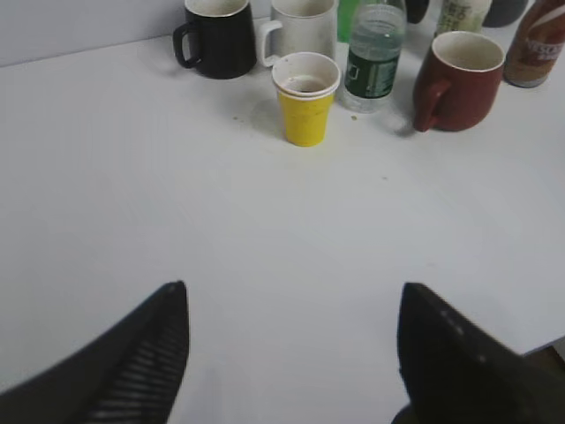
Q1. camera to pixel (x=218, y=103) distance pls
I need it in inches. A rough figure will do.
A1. 21

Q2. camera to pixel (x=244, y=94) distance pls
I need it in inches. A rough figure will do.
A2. 22

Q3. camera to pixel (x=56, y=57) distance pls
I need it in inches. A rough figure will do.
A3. 24

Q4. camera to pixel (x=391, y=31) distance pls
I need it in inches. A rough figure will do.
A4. 18

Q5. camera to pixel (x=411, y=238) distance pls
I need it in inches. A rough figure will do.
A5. 16

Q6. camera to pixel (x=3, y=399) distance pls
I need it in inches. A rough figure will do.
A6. 3

